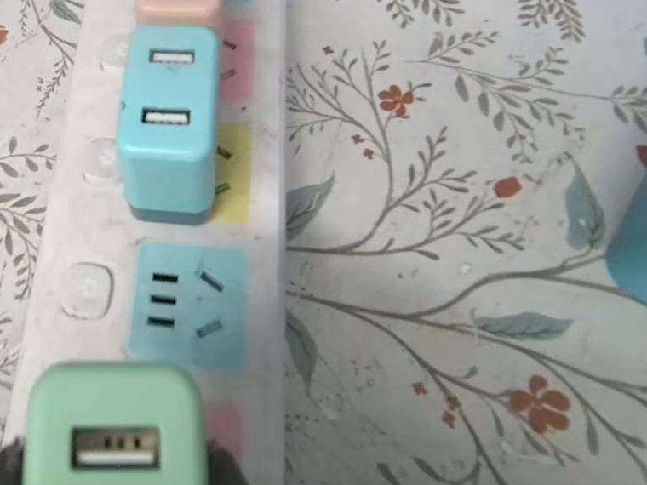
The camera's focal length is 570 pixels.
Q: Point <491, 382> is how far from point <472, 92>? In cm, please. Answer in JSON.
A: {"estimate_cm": 10.2}
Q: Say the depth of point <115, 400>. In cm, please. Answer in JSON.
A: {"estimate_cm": 7.9}
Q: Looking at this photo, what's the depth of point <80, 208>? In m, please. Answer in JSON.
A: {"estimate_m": 0.174}
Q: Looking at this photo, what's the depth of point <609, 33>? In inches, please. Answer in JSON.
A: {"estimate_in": 10.7}
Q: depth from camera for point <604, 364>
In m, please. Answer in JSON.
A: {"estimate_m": 0.226}
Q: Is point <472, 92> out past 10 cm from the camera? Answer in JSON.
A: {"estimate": true}
